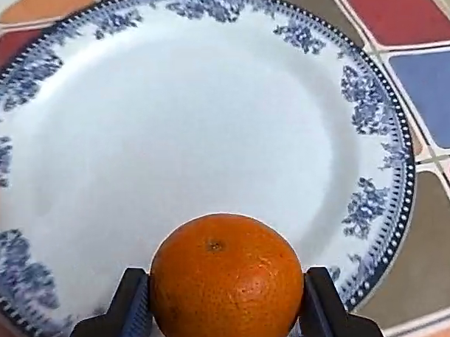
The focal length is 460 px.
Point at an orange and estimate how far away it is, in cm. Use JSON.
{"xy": [228, 281], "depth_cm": 10.1}
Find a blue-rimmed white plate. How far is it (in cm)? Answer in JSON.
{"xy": [154, 111], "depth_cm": 22.5}
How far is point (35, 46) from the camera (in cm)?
24.0
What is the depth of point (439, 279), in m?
0.177
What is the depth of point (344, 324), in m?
0.089
